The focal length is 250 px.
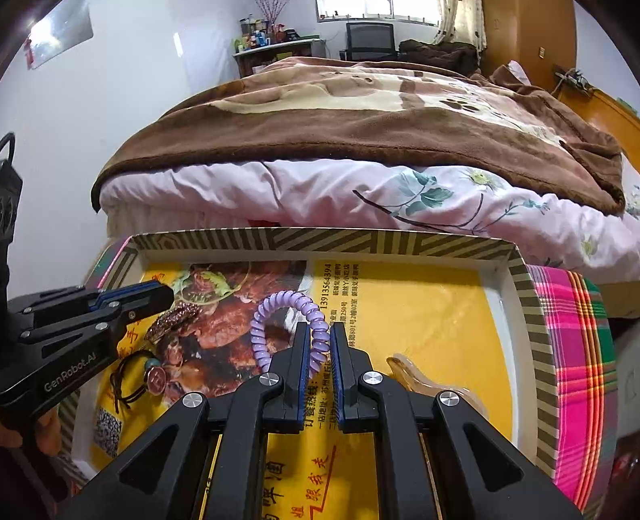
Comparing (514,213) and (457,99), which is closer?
(514,213)

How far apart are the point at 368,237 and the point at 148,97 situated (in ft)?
5.393

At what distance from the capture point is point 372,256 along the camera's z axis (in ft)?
0.554

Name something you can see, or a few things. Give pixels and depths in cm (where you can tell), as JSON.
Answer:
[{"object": "striped box", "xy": [404, 240], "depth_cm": 15.6}, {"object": "pink beaded bracelet", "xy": [175, 316]}, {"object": "purple coil hair tie", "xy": [279, 304]}]

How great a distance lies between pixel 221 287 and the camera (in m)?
0.178

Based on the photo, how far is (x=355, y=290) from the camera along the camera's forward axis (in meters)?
0.165

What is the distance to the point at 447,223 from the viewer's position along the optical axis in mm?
308

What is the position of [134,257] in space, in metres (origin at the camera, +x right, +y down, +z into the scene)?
(-0.179, -0.004, 0.191)

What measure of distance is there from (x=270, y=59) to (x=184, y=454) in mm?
2554

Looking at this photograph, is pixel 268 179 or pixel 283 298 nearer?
pixel 283 298

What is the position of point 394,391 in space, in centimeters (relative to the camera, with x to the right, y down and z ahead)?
(2.3, 3.9, 6.5)

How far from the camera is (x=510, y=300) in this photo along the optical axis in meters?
0.135

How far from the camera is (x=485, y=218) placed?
11.38 inches

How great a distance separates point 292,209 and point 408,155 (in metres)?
0.208

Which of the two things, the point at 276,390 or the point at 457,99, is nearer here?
the point at 276,390

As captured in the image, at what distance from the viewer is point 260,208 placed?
1.252ft

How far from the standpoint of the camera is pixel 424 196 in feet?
1.036

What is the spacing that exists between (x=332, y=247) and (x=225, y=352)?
10.1cm
